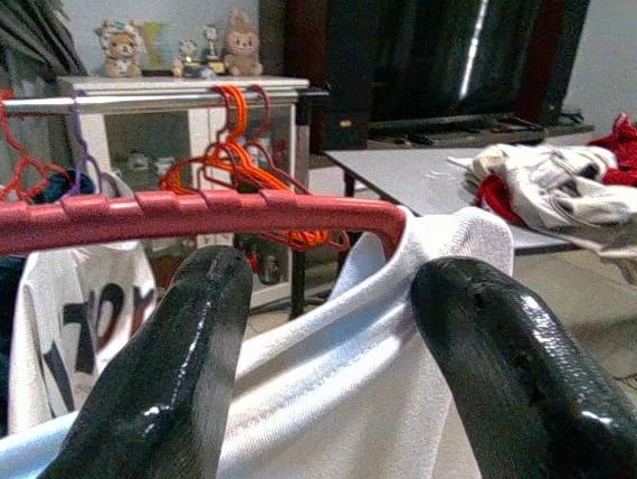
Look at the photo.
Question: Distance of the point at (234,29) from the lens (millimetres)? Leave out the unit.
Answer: 1318

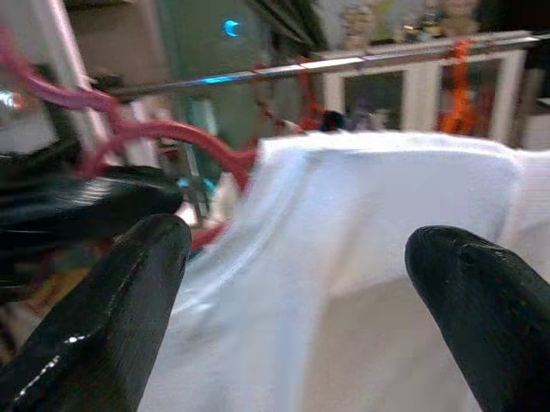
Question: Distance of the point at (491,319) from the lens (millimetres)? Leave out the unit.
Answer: 69

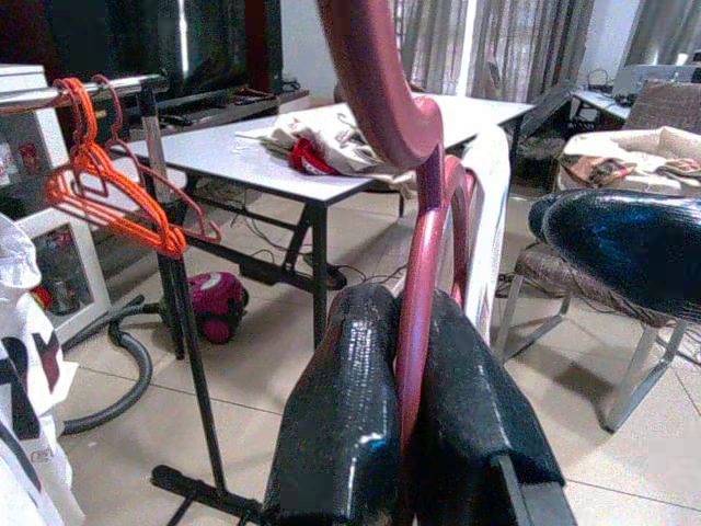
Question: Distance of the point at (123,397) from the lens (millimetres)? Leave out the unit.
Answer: 1115

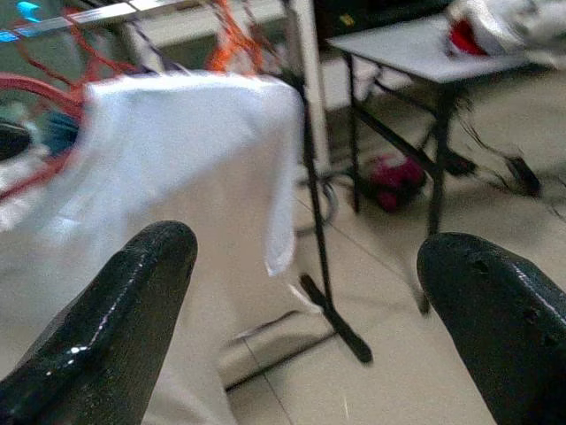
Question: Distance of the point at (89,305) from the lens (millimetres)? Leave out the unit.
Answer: 63

